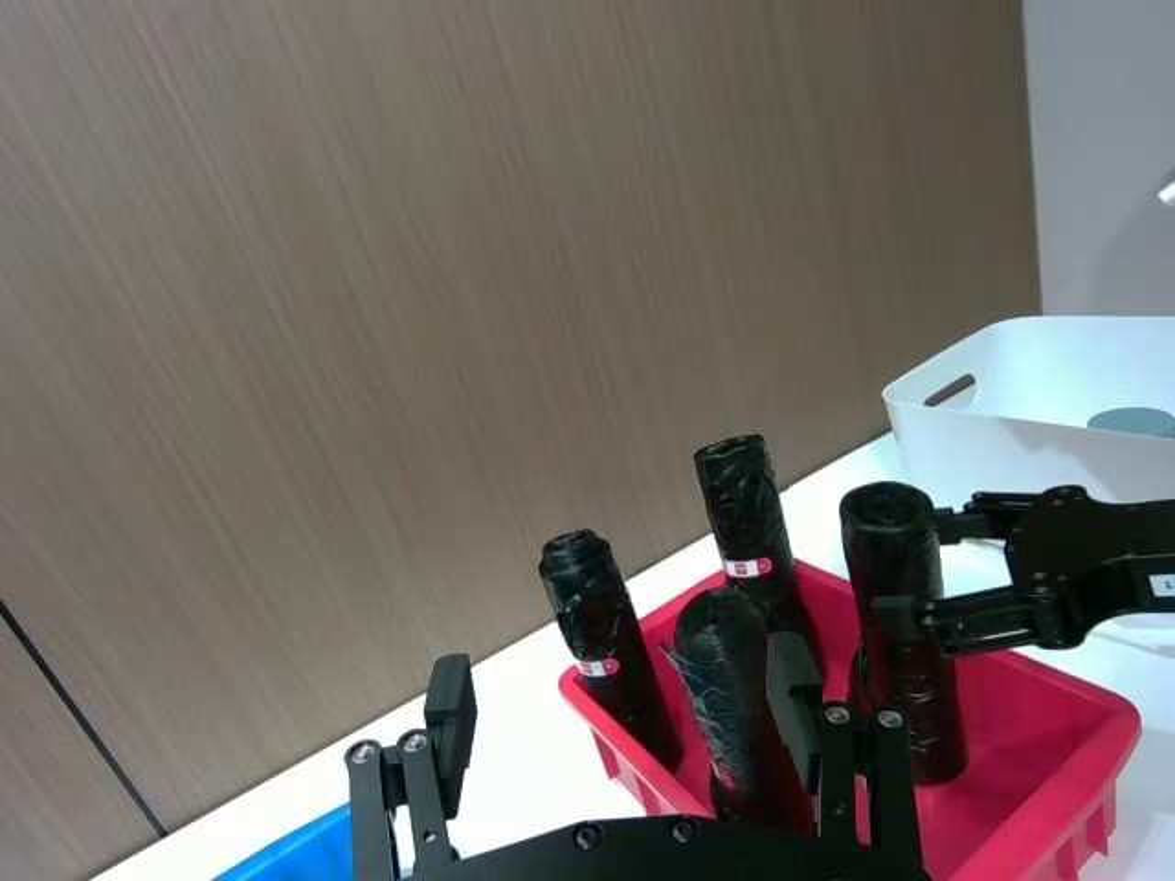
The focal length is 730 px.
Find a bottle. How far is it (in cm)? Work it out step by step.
Position in the image: (577, 568)
Endpoints: (579, 665), (643, 641)
Apparent span = √((643 − 579)² + (665 − 641)²) = 68 px
True span ≈ 3.8 cm
Depth = focal length × true span / apparent span = 730 × 3.8 / 68 = 40.8 cm
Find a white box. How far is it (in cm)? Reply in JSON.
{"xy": [1005, 430], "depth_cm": 47.7}
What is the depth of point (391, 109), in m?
0.494
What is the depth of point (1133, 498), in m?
0.425
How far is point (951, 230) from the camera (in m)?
0.754
